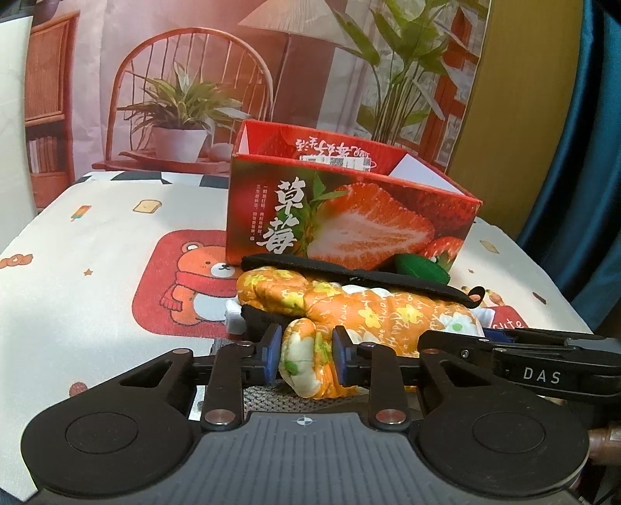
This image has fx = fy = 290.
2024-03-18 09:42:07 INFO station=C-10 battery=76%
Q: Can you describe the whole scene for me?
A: A black and grey gripper points at a table with a pale, bear-patterned cover. On the table are a red box with strawberries printed on it and a bundle of orange floral fabric with black trim. Behind them is a picture of a room with a chair and plants, and a blue curtain hangs on the right.
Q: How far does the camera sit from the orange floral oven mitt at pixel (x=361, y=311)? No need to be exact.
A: around 163 mm
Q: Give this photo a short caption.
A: Gripper facing a patterned tabletop
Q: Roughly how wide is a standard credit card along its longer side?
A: A standard credit card is about 8.6 centimetres along its longer side.
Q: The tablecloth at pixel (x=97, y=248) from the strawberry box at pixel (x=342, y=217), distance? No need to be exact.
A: around 296 mm
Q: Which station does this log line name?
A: The log line names station C-10.
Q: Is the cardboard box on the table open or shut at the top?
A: The box is open at the top.
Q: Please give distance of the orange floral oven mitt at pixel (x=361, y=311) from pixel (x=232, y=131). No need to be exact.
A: around 589 mm
